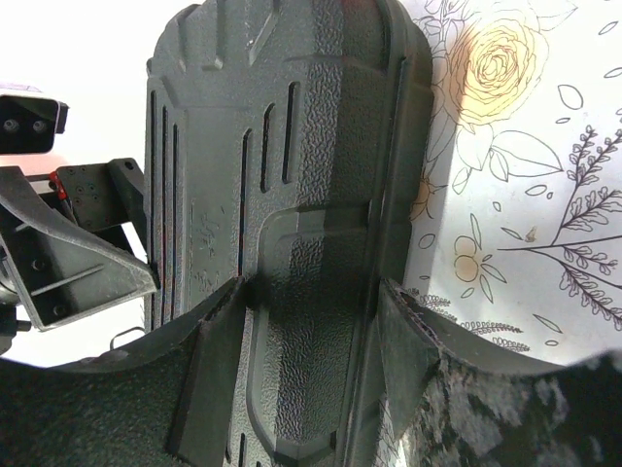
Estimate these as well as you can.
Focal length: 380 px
A string stretched from the surface at x=397, y=114 to the surface at x=415, y=240 would measure 5.8 centimetres.
The camera is separated from the surface at x=397, y=114 by 12.9 centimetres.
From the surface at x=382, y=80 to the surface at x=597, y=27 it is 6.0 centimetres.
From the viewpoint of this photo, the surface at x=5, y=189 is 20.8 centimetres away.
Relative to the camera, the surface at x=415, y=240 is deeper than the surface at x=382, y=80 by 4.4 centimetres.
The Euclidean distance from the surface at x=5, y=189 to the surface at x=374, y=393 measures 22.2 centimetres.
From the viewpoint of this photo, the surface at x=374, y=393 is 15.9 centimetres away.
